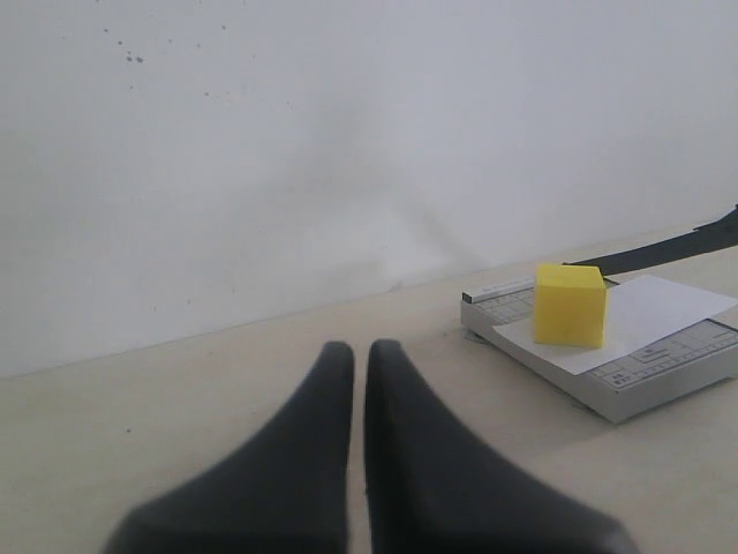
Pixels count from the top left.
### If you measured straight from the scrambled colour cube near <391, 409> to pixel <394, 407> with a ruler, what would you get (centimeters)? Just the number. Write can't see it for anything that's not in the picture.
can't see it

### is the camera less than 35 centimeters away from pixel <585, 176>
no

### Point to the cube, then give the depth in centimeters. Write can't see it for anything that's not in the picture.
<569, 304>, 53.4 centimeters

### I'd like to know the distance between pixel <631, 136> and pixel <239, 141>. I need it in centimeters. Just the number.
59.0

